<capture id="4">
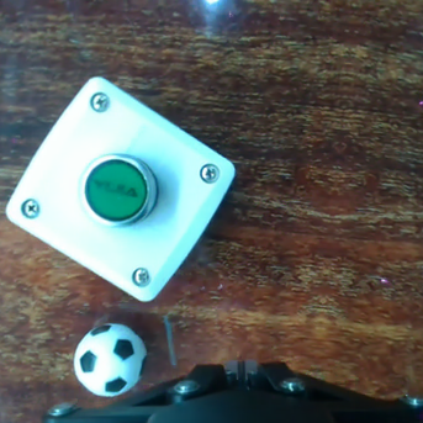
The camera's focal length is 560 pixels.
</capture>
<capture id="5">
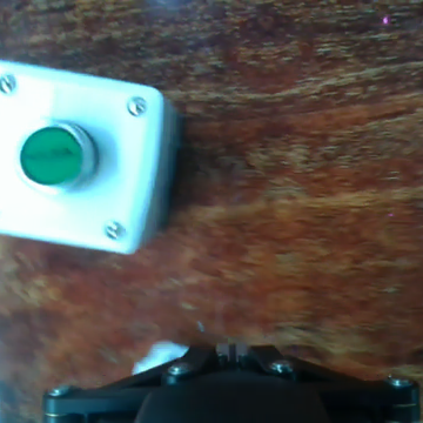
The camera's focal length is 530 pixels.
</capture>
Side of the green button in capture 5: left.
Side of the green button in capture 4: left.
